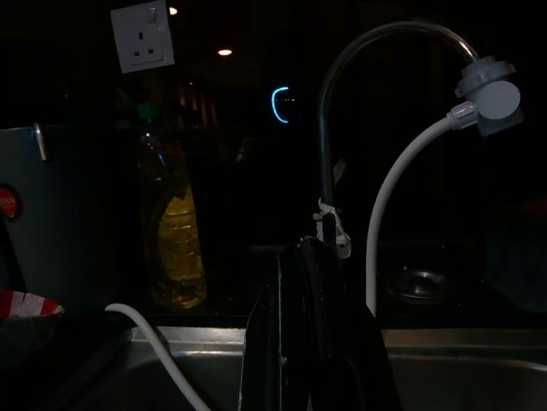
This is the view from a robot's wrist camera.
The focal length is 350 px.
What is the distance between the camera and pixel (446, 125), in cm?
Looking through the camera, pixel (446, 125) is about 27.4cm away.
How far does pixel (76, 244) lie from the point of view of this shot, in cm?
The camera is separated from pixel (76, 244) by 41.6cm.
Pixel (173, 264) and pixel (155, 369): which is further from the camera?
Between pixel (155, 369) and pixel (173, 264), the one that lies farther from the camera is pixel (173, 264).
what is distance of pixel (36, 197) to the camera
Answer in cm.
The depth of pixel (36, 197) is 39.2cm.
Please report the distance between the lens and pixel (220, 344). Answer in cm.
The range from the camera to pixel (220, 344) is 39.9cm.
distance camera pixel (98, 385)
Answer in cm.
In this image, the depth of pixel (98, 385) is roughly 35.7cm.
